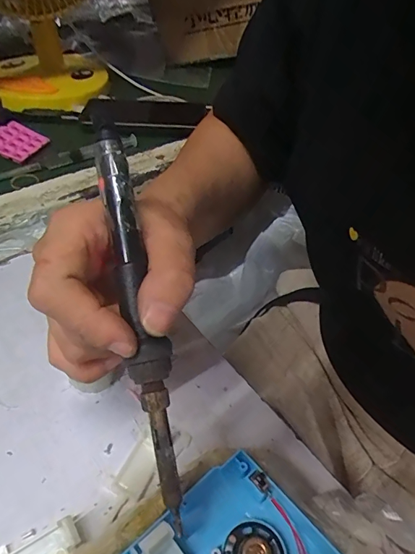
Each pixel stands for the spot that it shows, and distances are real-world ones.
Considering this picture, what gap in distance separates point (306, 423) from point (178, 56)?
0.643 meters

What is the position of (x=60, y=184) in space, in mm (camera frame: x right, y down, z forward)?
(-158, -100, 441)

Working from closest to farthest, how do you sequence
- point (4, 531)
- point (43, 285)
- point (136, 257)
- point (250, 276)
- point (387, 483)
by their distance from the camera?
point (43, 285) → point (136, 257) → point (4, 531) → point (387, 483) → point (250, 276)

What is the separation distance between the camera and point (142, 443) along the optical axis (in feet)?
0.847

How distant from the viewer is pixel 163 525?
0.593ft

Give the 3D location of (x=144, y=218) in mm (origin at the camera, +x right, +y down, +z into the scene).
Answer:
(-32, -30, 207)

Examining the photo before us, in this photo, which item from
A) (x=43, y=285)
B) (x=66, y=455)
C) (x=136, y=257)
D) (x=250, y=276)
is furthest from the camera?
(x=250, y=276)

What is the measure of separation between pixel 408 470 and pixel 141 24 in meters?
0.895

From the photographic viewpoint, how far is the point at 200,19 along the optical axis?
0.685 m

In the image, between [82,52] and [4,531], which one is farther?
[82,52]

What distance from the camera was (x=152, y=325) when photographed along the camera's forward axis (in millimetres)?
174

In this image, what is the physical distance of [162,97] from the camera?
631 millimetres

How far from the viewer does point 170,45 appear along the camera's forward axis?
706 millimetres

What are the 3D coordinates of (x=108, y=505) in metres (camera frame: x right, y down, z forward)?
(-0.057, 0.132, 0.237)

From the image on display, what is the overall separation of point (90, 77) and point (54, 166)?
0.259 meters

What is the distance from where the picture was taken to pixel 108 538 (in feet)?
0.627

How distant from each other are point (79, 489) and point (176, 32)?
2.304 ft

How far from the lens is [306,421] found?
1.099 ft

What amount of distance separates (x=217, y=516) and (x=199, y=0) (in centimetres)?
74.5

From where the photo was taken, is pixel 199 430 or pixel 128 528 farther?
pixel 199 430

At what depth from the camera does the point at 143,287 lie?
0.178m

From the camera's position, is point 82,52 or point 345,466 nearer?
point 345,466

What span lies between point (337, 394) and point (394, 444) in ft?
0.182
